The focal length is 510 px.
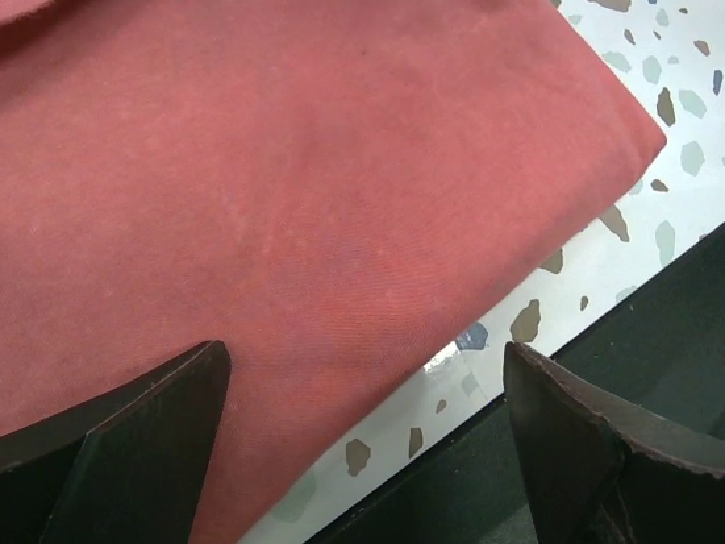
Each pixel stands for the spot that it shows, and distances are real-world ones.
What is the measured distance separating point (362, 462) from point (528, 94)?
146 millimetres

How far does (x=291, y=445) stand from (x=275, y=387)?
17 millimetres

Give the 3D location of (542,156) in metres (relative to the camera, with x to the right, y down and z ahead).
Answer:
(0.068, -0.043, 0.189)

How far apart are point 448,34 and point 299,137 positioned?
71 mm

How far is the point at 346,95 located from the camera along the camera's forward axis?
0.558 feet

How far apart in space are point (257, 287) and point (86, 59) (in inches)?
3.14

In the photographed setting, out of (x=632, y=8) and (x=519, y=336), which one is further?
(x=632, y=8)

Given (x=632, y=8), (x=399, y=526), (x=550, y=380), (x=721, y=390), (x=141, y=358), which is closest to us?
(x=550, y=380)

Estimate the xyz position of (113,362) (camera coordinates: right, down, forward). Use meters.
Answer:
(-0.065, 0.024, 0.138)

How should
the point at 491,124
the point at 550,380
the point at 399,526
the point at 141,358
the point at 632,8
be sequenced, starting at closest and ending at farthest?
the point at 550,380
the point at 141,358
the point at 399,526
the point at 491,124
the point at 632,8

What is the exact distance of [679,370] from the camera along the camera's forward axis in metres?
0.21

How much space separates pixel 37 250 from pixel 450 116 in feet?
0.43

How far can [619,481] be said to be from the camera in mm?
76

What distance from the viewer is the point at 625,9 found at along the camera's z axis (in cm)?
24.5

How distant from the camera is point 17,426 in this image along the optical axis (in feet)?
0.42

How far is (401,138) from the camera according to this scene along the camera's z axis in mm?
173

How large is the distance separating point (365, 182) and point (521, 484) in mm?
116

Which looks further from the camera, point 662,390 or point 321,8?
point 662,390

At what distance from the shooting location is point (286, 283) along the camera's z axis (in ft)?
0.51

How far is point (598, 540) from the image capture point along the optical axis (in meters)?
0.08

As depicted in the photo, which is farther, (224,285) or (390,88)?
(390,88)

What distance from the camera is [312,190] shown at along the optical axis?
6.36 inches

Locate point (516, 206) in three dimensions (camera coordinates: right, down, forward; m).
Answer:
(0.056, -0.024, 0.182)
